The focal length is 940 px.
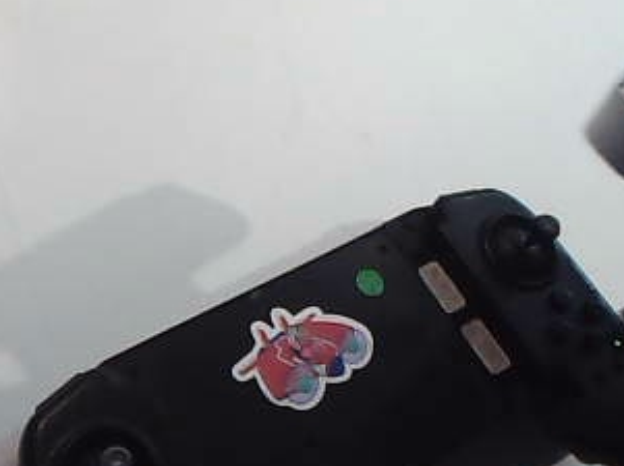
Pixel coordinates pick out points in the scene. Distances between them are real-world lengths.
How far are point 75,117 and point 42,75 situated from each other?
22 mm

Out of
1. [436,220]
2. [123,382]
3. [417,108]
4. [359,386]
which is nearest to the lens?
[123,382]

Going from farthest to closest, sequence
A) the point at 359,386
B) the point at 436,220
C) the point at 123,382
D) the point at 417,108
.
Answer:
the point at 417,108
the point at 436,220
the point at 359,386
the point at 123,382

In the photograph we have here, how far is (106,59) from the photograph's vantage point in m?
0.375

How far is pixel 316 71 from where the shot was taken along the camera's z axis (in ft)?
1.358

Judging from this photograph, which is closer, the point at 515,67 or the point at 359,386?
the point at 359,386

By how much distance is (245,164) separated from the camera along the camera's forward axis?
14.99 inches

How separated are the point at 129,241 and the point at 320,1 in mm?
156

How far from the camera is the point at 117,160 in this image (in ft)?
1.178

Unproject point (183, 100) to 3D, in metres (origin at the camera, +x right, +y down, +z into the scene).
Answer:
(-0.053, -0.055, 0.381)

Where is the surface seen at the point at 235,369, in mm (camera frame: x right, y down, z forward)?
(-25, 45, 309)

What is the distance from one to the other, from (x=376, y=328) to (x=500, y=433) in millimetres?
56

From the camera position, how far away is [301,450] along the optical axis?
0.306 metres

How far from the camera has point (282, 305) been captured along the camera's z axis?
0.328 metres

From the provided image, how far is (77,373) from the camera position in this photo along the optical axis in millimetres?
322

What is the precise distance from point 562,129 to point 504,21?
62 millimetres

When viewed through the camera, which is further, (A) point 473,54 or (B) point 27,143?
(A) point 473,54

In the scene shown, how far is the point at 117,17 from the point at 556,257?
0.199 m

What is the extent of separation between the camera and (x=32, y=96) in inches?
13.96

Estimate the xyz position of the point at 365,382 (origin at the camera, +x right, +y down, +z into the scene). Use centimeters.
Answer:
(1.8, 5.0, 32.5)

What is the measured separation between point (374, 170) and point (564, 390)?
121mm

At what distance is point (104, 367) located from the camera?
0.958ft

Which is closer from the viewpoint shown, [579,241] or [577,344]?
[577,344]
